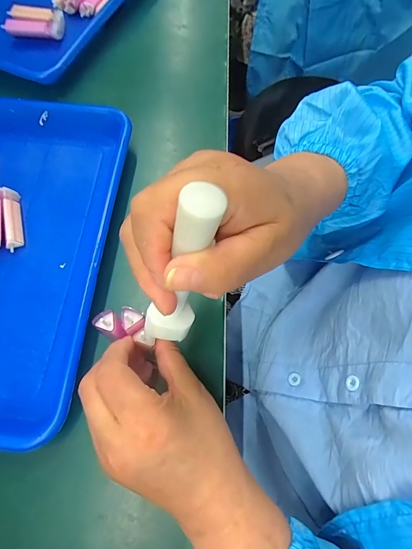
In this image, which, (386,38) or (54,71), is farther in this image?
(386,38)

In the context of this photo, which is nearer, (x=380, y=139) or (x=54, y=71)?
(x=380, y=139)

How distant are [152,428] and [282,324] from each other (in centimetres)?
22.4

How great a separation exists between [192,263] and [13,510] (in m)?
0.247

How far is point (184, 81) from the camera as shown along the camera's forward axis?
16.16 inches

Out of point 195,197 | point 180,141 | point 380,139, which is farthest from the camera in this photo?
point 180,141

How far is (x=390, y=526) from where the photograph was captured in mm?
207

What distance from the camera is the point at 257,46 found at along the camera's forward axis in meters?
0.796

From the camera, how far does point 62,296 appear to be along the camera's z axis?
30.4cm

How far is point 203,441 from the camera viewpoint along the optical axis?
0.656ft

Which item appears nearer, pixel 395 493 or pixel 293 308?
pixel 395 493

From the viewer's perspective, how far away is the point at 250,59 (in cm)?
81.2

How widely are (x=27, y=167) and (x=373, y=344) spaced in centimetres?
37.7

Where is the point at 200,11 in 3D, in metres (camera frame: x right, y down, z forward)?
(-0.009, -0.370, 0.485)

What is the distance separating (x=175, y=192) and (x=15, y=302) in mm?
232

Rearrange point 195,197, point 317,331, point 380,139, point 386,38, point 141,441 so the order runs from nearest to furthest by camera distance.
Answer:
point 195,197 < point 141,441 < point 380,139 < point 317,331 < point 386,38

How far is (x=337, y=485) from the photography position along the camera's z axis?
0.266m

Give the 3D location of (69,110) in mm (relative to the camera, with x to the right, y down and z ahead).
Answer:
(-147, -176, 365)

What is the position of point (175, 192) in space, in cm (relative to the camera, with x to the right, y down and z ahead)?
(-1.3, -3.5, 14.7)

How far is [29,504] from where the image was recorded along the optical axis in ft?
0.812

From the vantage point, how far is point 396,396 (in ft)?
0.741

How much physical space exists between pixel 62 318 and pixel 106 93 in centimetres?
28.6

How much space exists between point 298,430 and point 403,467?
0.383 feet
